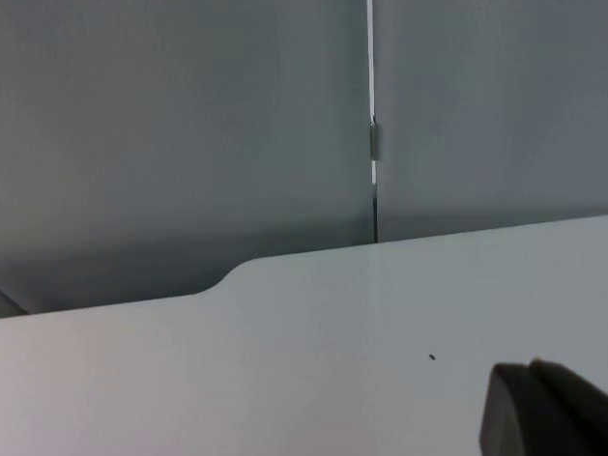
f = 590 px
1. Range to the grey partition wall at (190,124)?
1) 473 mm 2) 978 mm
1
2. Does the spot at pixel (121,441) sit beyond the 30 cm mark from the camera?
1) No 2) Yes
2
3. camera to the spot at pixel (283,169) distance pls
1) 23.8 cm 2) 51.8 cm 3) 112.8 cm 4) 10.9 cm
2
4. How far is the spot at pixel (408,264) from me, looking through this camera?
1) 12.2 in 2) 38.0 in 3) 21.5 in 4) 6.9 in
3
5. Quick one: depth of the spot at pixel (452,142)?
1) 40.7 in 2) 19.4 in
2
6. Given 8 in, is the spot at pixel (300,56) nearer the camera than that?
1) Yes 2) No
2
